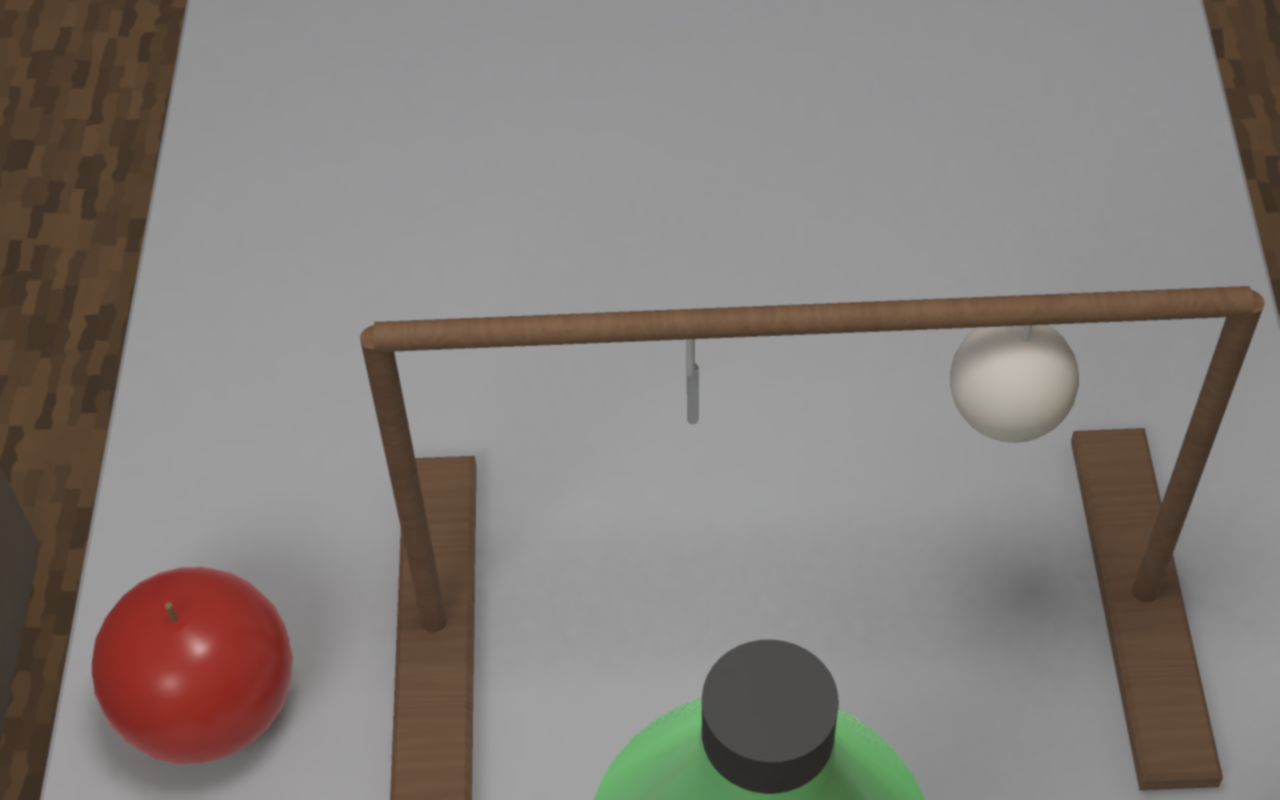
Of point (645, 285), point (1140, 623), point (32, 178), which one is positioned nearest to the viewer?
point (1140, 623)

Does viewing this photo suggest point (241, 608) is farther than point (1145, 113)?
No

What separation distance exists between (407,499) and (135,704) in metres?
0.13

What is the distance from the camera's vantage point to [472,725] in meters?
0.78

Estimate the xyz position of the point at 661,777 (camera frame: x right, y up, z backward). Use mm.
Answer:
(5, -89, -477)

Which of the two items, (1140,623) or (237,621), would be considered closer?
(237,621)

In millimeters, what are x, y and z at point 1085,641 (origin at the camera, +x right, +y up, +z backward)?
(177, -96, -801)

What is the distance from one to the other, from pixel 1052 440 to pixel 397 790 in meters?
0.31

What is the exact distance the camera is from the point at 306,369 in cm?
88.8

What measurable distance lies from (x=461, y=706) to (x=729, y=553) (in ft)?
0.42

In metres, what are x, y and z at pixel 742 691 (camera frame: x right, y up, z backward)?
(0.022, -0.064, -0.443)

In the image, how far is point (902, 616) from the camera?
80.9 cm

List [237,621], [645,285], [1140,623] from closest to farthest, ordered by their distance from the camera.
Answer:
1. [237,621]
2. [1140,623]
3. [645,285]

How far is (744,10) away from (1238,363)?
16.41 inches

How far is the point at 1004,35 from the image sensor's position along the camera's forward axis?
1.00 meters

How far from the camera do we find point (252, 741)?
2.489 feet

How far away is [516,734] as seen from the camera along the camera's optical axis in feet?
2.56

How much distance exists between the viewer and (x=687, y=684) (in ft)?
2.60

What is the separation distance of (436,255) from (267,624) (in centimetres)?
23.3

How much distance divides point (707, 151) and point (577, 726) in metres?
0.31

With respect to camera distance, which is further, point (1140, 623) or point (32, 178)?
point (32, 178)

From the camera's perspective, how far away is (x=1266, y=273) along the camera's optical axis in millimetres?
909

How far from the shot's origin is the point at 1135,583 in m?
0.79
